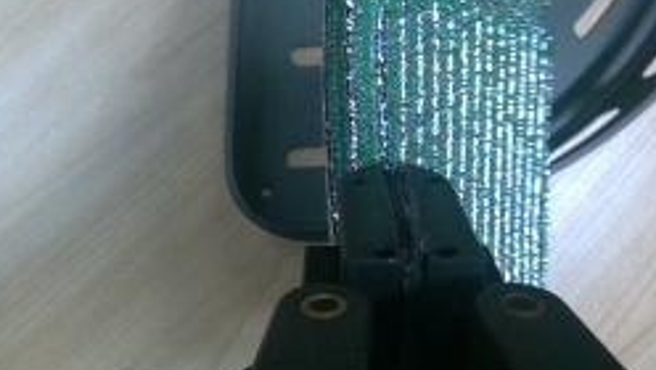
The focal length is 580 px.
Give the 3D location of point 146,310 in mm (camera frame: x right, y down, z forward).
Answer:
(-70, 49, 222)

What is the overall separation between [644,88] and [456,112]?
0.13 m

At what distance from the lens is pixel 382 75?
127 mm

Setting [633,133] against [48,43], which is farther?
[633,133]

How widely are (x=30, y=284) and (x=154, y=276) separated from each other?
4.5 cm

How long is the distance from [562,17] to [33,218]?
0.755ft

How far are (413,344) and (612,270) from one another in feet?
0.67

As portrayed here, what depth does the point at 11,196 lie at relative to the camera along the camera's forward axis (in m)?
0.21

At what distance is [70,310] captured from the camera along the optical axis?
217 mm

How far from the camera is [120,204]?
8.68 inches

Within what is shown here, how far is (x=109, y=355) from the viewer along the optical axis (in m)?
0.22

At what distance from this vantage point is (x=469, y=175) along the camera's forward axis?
5.72 inches

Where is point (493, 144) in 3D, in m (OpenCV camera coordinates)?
(0.043, -0.011, 0.150)

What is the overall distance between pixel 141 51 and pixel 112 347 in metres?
0.11

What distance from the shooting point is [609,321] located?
25.1 cm

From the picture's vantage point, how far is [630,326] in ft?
0.83

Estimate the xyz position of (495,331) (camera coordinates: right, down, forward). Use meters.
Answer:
(0.020, 0.018, 0.069)

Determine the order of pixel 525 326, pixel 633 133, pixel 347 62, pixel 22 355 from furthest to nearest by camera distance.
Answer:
1. pixel 633 133
2. pixel 22 355
3. pixel 347 62
4. pixel 525 326

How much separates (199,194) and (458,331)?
0.524 feet

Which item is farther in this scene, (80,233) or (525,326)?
(80,233)

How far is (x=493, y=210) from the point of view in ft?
0.50

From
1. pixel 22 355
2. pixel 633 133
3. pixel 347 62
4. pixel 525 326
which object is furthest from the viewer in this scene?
pixel 633 133
